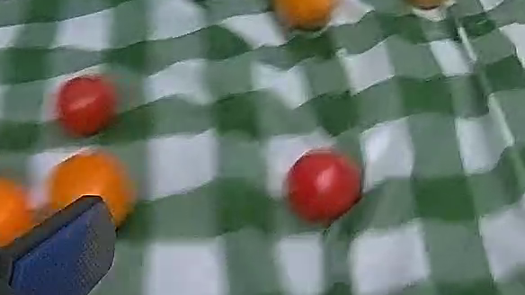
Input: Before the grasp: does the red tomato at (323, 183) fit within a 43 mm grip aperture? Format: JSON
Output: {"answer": true}
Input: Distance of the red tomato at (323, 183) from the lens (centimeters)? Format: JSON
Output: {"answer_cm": 27.8}
